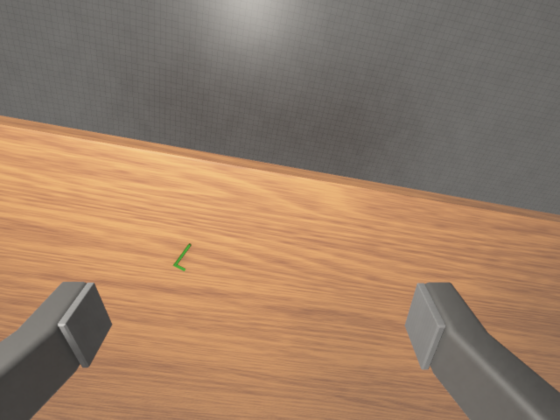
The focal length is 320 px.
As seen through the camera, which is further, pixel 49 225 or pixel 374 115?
pixel 374 115

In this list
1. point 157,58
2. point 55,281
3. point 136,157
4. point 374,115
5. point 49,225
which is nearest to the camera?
point 136,157

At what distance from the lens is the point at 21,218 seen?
42.5cm

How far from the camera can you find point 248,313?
0.519 metres

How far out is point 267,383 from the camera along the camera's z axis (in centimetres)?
61.8

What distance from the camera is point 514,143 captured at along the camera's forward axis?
48.15 inches

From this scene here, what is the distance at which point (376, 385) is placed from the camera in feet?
2.042

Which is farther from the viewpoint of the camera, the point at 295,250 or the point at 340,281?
the point at 340,281

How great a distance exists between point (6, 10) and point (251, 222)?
117.9 centimetres

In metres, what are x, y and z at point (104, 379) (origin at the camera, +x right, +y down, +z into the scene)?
(-0.333, 0.321, 0.609)

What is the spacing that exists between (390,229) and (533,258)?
8.69 inches

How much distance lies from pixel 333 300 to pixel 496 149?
1111 millimetres

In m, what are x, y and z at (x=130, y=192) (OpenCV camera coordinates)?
(-0.189, -0.022, 0.406)

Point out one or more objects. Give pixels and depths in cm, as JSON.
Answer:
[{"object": "hex key", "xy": [181, 256], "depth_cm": 45.3}]

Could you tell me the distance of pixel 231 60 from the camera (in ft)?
3.523

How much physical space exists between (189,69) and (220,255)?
33.79 inches

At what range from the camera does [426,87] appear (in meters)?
1.118

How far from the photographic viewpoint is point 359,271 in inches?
18.67
